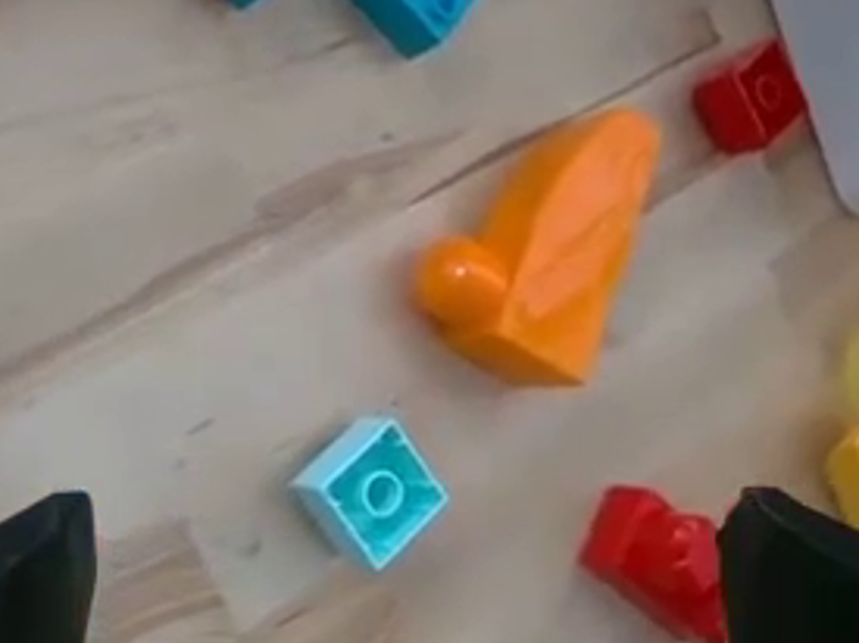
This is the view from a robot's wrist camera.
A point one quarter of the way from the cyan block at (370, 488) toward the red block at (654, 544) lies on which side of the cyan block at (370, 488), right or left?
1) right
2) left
1
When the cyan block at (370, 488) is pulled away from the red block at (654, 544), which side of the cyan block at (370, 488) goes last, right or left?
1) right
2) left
1
